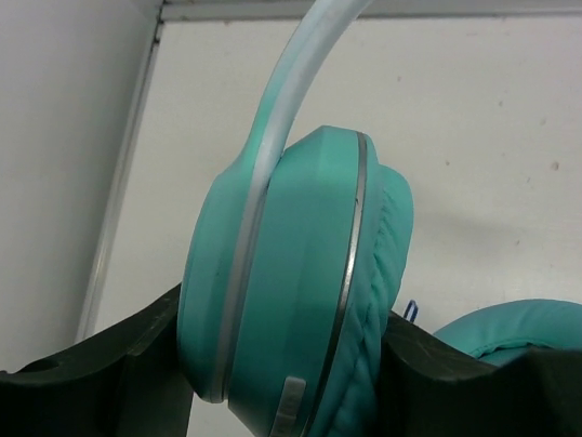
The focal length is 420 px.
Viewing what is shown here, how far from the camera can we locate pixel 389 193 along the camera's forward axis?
101mm

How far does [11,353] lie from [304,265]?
0.558 meters

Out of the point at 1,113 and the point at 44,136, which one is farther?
the point at 44,136

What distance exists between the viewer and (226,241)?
0.313 feet

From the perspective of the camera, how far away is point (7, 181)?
484 millimetres

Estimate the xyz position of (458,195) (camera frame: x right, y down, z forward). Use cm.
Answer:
(16.5, -2.3, 41.9)

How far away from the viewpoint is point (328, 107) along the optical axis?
476 millimetres

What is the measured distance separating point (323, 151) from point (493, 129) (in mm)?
387

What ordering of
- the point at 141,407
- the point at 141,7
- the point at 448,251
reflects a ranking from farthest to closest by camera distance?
the point at 141,7
the point at 448,251
the point at 141,407

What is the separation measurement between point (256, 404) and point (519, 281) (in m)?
0.365

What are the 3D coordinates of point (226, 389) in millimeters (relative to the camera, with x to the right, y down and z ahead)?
(-16, 41, 100)

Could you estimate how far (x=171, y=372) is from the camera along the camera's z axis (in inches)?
4.31

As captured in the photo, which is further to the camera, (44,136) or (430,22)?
(44,136)

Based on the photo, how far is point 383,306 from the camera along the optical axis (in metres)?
0.095

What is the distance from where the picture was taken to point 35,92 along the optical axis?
20.09 inches

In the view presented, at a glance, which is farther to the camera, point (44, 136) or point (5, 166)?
point (44, 136)

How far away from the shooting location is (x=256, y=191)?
0.321 ft

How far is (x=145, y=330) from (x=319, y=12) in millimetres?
84

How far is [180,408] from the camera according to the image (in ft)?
0.389

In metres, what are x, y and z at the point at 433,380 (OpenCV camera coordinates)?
(0.019, 0.022, 0.057)

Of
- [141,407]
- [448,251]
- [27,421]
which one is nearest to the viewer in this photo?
[27,421]

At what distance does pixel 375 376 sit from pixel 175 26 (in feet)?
1.881

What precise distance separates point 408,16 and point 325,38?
449 millimetres
